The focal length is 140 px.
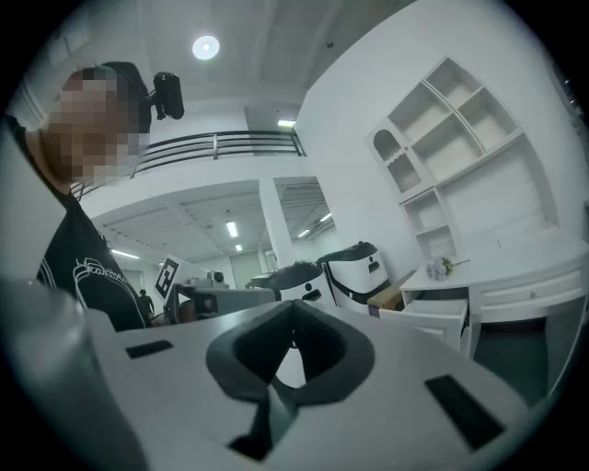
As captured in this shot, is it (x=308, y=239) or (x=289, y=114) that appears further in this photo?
(x=308, y=239)

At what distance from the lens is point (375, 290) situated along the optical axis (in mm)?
1049

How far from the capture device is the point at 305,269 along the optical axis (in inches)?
37.12

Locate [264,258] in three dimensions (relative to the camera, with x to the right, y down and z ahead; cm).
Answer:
(-126.0, 107.5, 579.8)

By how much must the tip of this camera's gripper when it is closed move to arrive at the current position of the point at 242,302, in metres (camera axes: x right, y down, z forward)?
(-0.052, 0.026, 0.039)

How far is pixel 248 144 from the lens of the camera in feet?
7.703

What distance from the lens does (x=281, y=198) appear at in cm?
294.0

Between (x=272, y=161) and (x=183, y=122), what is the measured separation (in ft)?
7.654

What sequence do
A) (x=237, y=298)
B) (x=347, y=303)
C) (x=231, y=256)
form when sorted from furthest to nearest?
(x=231, y=256) > (x=347, y=303) > (x=237, y=298)

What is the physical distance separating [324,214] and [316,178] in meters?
2.645

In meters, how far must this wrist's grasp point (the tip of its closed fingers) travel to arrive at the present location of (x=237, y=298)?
0.074

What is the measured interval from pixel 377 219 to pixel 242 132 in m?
2.928

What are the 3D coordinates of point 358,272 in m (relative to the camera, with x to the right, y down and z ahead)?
(0.541, 0.330, 1.091)

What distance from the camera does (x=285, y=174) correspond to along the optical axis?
2126 mm

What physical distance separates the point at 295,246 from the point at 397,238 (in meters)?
4.655

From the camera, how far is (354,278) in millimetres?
1093

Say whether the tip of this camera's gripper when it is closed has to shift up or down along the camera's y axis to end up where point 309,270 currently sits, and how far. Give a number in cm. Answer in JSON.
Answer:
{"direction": "down", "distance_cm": 20.8}

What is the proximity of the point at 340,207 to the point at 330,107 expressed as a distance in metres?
1.511

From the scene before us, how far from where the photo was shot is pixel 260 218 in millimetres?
3798

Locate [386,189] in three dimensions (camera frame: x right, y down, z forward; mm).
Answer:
(942, -445, 1229)

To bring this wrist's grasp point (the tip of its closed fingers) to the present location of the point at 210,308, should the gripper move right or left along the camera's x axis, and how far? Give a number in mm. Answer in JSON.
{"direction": "left", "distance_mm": 92}

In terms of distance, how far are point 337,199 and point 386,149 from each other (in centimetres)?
111.3

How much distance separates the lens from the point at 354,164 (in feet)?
5.039

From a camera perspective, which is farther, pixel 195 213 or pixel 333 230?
pixel 333 230

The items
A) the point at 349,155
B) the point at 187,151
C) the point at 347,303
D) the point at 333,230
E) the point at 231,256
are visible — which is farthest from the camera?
the point at 231,256

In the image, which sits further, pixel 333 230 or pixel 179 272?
pixel 333 230

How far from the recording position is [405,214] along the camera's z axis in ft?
2.885
